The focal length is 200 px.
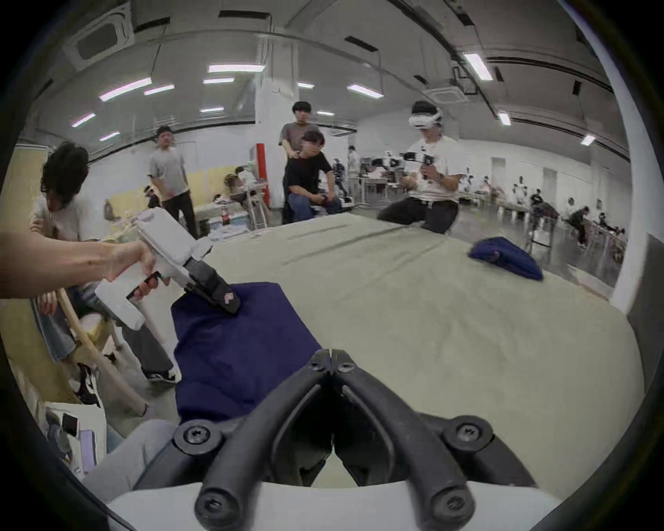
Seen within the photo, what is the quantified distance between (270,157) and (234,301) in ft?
15.49

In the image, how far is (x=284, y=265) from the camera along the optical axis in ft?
2.11

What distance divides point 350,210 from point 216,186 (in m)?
3.53

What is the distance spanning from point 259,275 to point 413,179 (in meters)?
1.20

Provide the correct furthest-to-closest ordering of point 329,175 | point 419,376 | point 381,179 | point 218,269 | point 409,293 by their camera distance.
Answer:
point 381,179 → point 329,175 → point 218,269 → point 409,293 → point 419,376

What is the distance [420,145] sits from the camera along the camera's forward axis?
1125mm

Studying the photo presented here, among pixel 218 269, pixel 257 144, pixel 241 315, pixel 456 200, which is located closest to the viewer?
pixel 241 315

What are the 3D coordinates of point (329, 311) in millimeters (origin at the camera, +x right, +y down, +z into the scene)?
(-6, 98, 420)

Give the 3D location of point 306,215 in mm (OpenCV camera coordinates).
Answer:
(-239, -472, 1791)

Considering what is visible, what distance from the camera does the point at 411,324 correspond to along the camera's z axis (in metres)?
0.37

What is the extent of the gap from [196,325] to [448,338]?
1.523 feet

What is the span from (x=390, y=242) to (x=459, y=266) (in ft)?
1.01

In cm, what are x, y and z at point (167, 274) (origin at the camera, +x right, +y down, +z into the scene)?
(-27.8, 1.5, 25.8)

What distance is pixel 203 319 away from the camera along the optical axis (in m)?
0.30

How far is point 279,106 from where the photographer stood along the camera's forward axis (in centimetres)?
351.4

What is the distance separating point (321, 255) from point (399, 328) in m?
0.42

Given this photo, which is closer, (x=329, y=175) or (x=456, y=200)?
(x=456, y=200)

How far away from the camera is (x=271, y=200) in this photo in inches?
175.64

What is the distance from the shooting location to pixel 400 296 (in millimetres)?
454

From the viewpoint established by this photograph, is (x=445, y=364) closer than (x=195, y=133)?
Yes

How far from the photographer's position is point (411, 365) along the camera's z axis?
0.28 metres

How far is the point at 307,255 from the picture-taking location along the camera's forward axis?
0.71 m

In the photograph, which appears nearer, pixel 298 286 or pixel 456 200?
pixel 298 286
